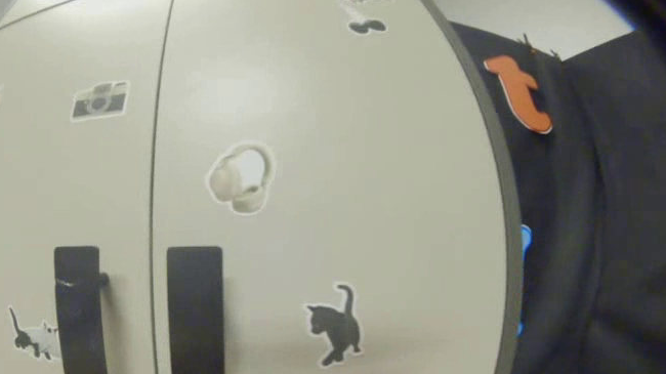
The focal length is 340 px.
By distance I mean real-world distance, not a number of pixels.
(1) The spot at column 217, row 46 from the spot at column 404, row 121, distance? Reply in plain English.
Solution: In the real scene, the spot at column 217, row 46 and the spot at column 404, row 121 are separated by 15.6 cm, point to point.
(2) How far does the camera sit from the spot at column 455, row 200? Reply in plain English.
Solution: The distance from the camera to the spot at column 455, row 200 comes out to 23.5 cm.
(3) Could you estimate how far the spot at column 404, row 121 is from the camera? Reply in plain English.
Solution: In this image, the depth of the spot at column 404, row 121 is roughly 24.4 cm.
(4) Depth of the spot at column 217, row 46 from the viewer? Reply in plain English.
Solution: From where the picture was taken, the spot at column 217, row 46 is about 23.4 cm away.
(5) Estimate how far the spot at column 371, row 312 lies from the spot at column 455, row 200 in the physical scene. Reply in plain English.
Solution: The actual distance between the spot at column 455, row 200 and the spot at column 371, row 312 is close to 11.0 cm.
(6) i need the depth for the spot at column 350, row 102
Reply in plain English.
Solution: The depth of the spot at column 350, row 102 is 23.8 cm.
(7) I'd like the distance from the camera to the spot at column 137, row 172. Reply in plain English.
Solution: From where the picture was taken, the spot at column 137, row 172 is about 19.1 cm away.
